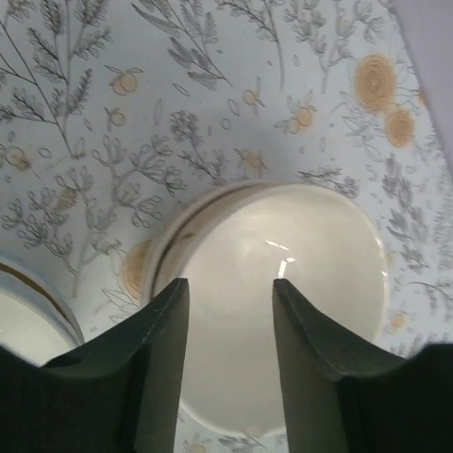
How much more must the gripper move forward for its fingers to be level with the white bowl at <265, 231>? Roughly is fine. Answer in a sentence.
Along where the gripper points, the separation between its tips and the white bowl at <265, 231> is 7 cm.
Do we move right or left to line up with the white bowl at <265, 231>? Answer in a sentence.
To grasp the white bowl at <265, 231>, the jaws have to slide right.
